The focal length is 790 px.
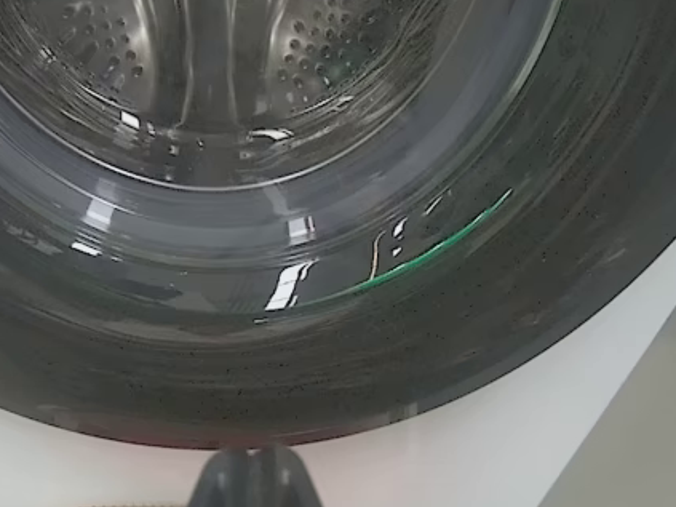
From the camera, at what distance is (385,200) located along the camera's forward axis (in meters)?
0.428

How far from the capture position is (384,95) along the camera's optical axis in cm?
41.1

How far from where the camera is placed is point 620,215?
0.383 meters

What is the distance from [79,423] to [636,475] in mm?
728

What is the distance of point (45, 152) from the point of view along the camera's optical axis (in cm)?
39.9

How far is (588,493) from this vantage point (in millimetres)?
873

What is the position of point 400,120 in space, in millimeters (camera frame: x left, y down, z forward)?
(-30, -67, 415)

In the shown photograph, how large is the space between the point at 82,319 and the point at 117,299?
21 mm

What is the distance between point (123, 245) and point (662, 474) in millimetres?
786

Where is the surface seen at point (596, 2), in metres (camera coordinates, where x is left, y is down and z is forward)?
(-0.106, -0.103, 0.350)

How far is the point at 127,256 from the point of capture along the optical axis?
1.324 feet

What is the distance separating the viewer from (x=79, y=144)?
1.328 feet

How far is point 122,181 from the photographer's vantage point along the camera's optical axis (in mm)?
414

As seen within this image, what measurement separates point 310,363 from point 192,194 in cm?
11.1

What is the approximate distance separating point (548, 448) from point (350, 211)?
0.218 metres

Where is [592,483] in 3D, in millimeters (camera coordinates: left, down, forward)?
(-285, 261, 892)

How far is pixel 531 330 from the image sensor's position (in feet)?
1.348

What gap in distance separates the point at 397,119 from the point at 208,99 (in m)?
0.098
